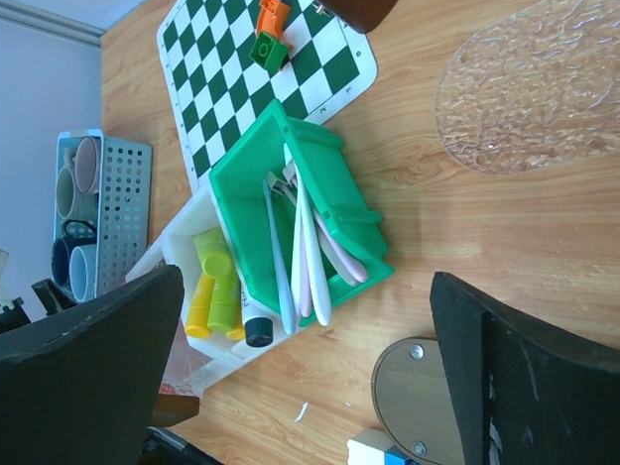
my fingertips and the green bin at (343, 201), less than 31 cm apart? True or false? True.
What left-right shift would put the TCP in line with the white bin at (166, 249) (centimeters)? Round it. 18 cm to the left or so.
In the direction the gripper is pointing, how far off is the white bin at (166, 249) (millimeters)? I'd say 222 mm.
